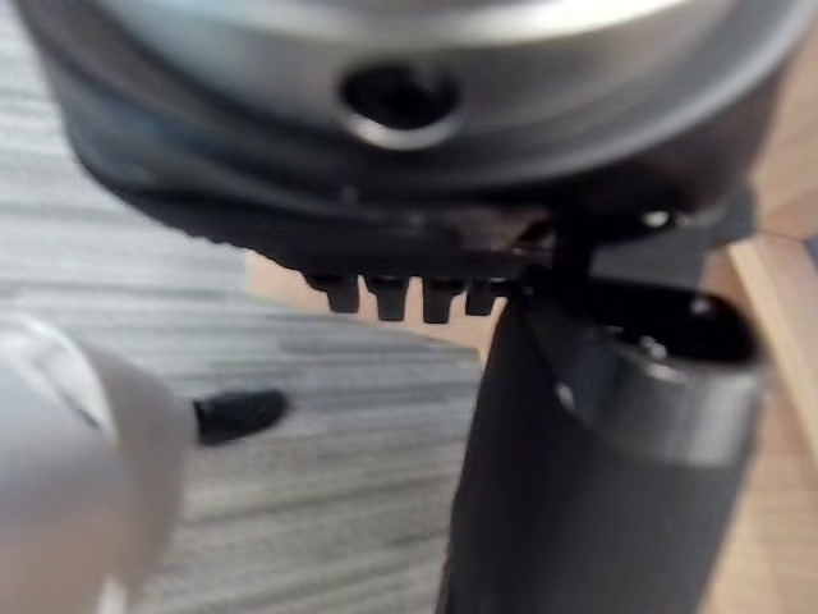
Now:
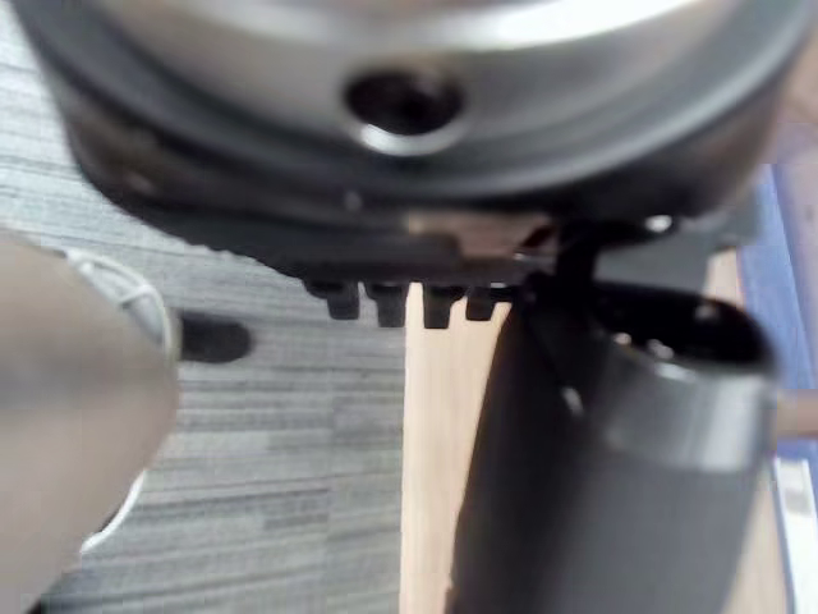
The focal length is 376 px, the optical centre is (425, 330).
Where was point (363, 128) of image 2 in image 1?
moved
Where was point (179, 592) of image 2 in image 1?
out of view
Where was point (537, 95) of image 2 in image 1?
moved
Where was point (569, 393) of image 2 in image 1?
on the gripper
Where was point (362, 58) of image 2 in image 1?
moved
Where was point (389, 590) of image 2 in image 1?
out of view
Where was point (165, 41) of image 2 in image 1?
moved
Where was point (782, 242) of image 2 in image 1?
out of view
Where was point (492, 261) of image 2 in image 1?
on the gripper
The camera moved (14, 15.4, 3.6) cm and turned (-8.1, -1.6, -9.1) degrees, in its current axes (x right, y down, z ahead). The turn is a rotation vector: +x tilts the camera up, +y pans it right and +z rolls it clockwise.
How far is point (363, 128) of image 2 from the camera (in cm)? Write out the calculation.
Same point in image 1: it moved, so can't triangulate
Depth ~ 4.5 cm
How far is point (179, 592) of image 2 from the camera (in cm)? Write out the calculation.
Same point in image 1: out of view, so can't triangulate
Depth ~ 48.9 cm
